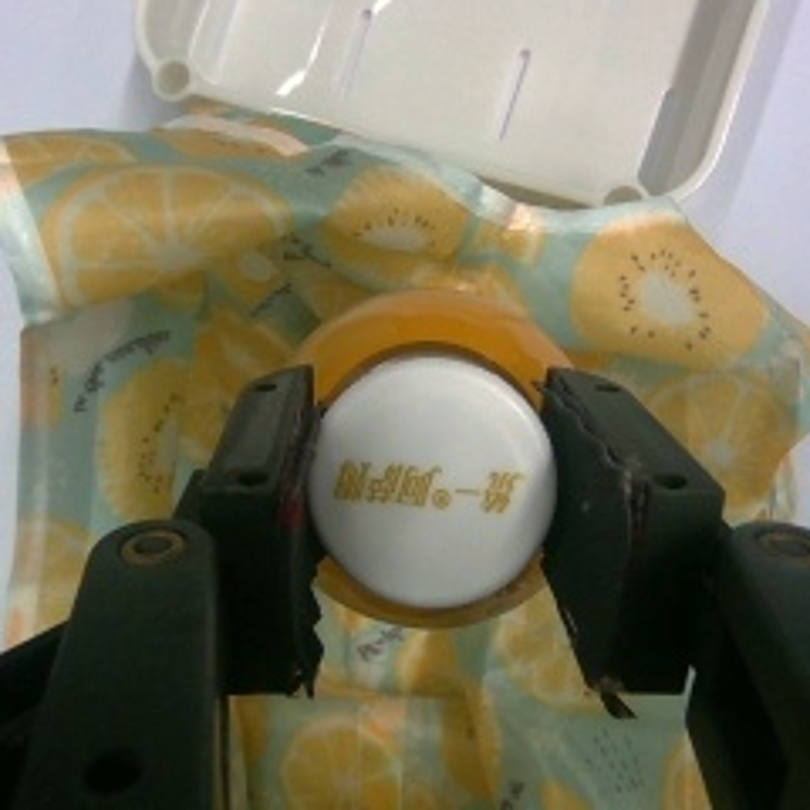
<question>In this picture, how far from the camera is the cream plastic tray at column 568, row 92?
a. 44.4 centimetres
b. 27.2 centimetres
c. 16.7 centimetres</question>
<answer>b</answer>
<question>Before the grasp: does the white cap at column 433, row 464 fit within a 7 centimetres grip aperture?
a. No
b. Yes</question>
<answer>b</answer>
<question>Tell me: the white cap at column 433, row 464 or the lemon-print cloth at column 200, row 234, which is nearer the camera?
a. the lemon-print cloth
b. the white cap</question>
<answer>b</answer>
